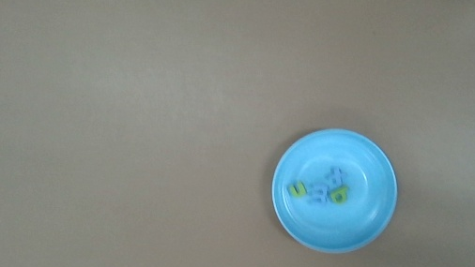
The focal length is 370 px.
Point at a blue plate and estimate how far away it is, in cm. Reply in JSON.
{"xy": [333, 183], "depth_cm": 60.7}
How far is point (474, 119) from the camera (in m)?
0.596
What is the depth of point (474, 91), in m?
0.593
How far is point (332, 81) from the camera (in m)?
0.603
